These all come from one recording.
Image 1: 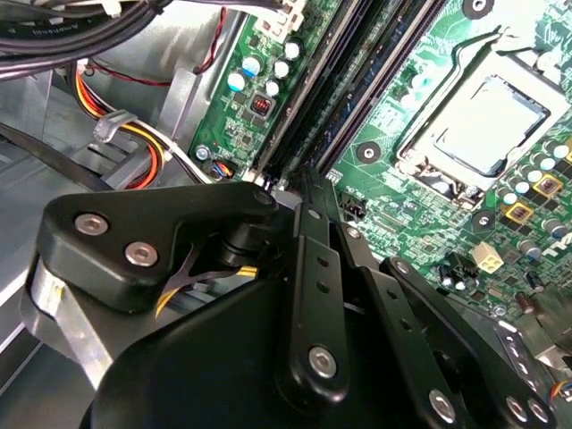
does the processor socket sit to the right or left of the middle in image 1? Right
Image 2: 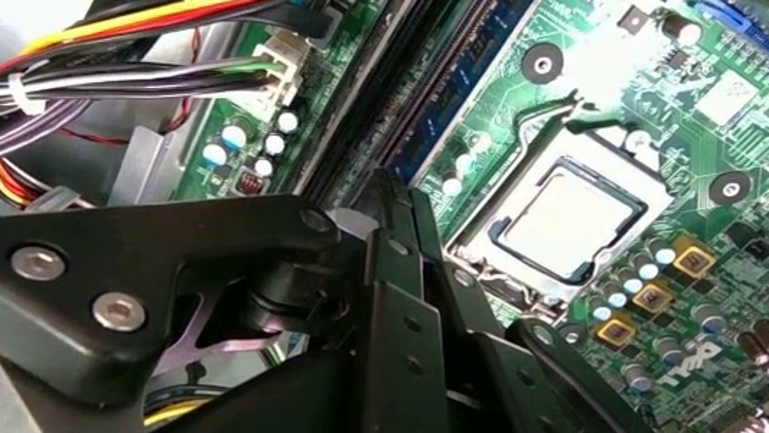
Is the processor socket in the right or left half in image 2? Right
